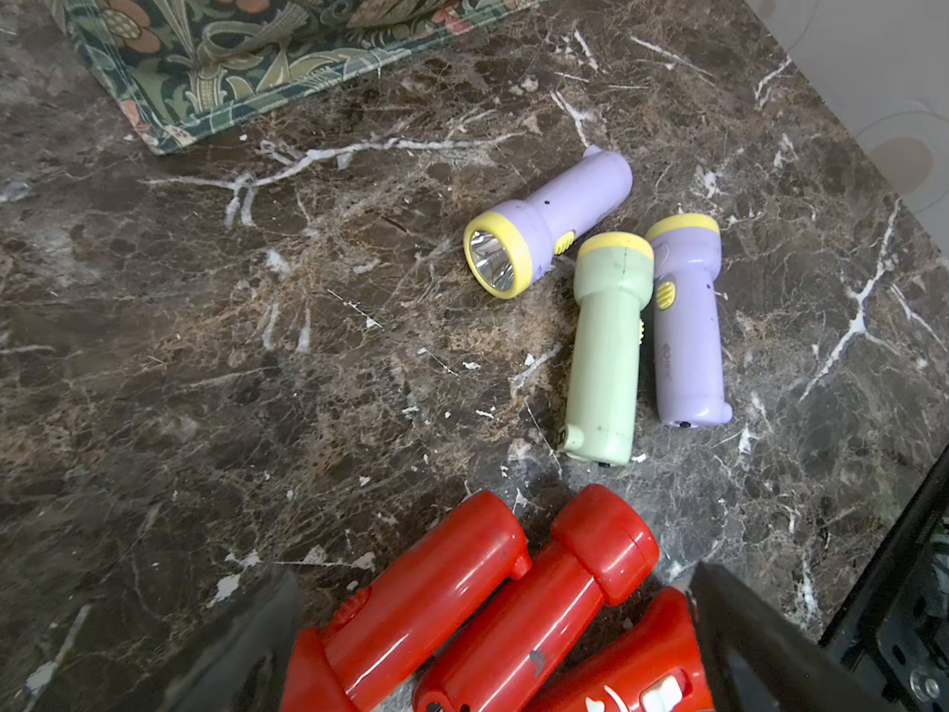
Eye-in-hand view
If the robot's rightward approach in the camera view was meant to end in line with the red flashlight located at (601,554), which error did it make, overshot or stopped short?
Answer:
Stopped short
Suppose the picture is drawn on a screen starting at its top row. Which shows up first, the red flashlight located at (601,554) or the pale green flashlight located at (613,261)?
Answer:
The pale green flashlight
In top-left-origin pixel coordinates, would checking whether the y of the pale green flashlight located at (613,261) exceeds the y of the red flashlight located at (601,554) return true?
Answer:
No
